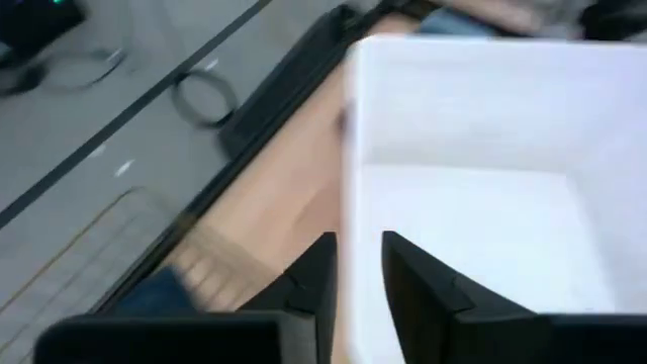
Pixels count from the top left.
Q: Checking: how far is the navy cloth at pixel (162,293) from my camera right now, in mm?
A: The camera is 398 mm from the navy cloth at pixel (162,293).
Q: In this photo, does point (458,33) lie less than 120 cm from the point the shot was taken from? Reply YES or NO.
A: YES
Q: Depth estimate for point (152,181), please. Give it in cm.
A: Point (152,181) sits about 152.8 cm away.
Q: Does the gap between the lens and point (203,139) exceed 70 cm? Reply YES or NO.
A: YES
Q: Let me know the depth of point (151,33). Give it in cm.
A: 204.7 cm from the camera.
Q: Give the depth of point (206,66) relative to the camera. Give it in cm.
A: Approximately 190.4 cm.
